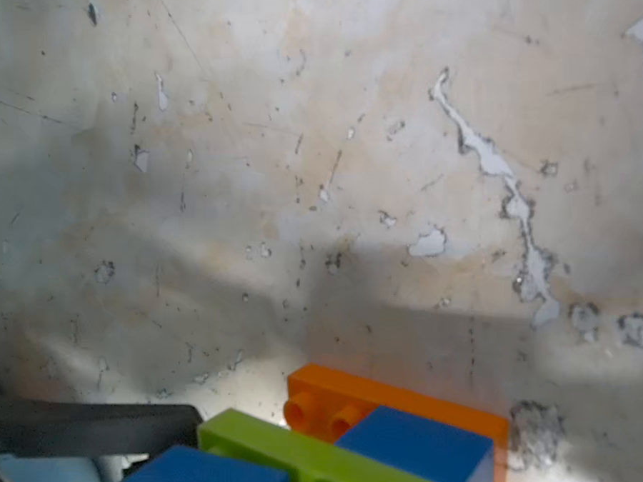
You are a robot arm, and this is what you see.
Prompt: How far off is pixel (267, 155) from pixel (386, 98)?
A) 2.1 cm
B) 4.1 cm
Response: B

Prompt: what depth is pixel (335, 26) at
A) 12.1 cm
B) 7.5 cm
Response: A

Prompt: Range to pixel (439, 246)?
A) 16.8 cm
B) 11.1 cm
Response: B

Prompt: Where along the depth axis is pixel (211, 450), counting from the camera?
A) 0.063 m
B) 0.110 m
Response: B

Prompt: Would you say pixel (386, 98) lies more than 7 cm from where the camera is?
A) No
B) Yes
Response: B

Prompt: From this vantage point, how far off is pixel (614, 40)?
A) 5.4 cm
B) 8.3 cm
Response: B

